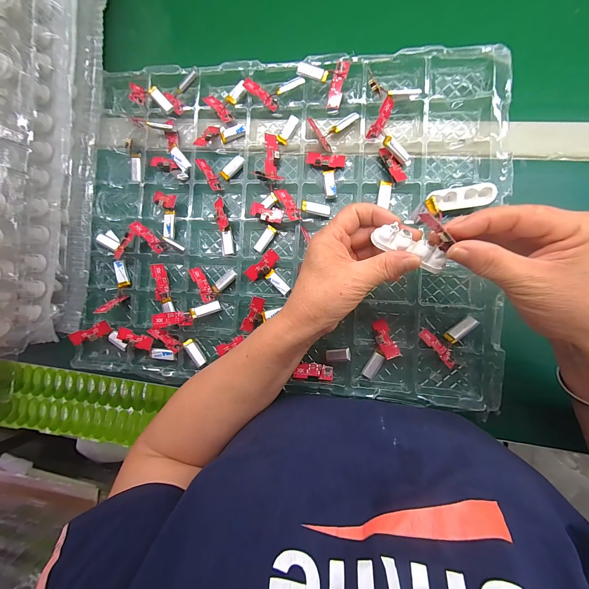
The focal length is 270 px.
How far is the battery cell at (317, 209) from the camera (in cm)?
30.3
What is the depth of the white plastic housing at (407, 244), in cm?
21.4
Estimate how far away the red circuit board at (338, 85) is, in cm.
30.3
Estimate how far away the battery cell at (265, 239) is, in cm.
31.9
